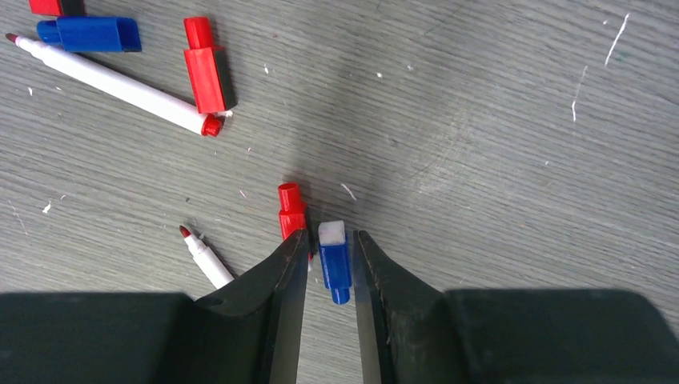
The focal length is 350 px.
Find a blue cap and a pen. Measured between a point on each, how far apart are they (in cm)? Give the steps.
Blue cap: at (86, 34), depth ≈ 12.4 cm
Pen: at (170, 108), depth ≈ 13.8 cm
Difference across the image ≈ 3.4 cm
Depth difference = 13.8 - 12.4 = 1.4 cm
Straight-line distance = √(difference across the image² + depth difference²) = √(3.4² + 1.4²) = 3.7 cm
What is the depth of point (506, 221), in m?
0.154
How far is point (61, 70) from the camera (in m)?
0.136
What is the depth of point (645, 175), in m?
0.142
